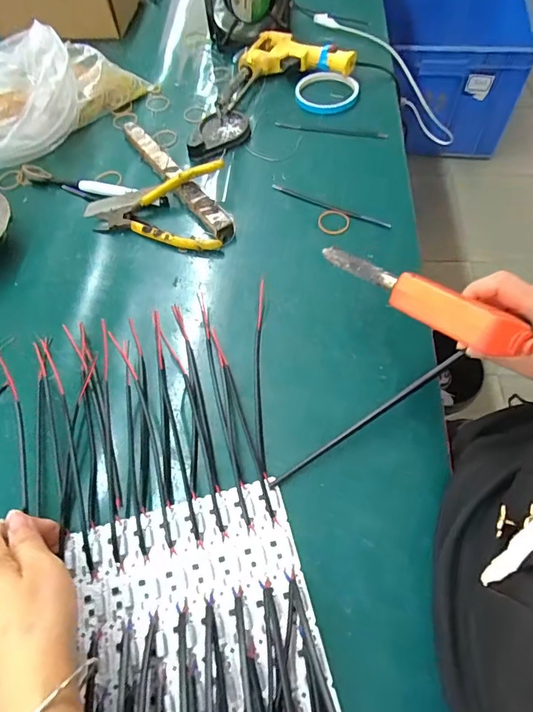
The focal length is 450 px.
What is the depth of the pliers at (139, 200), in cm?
49.3
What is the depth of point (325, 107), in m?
0.591
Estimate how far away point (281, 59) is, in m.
0.580
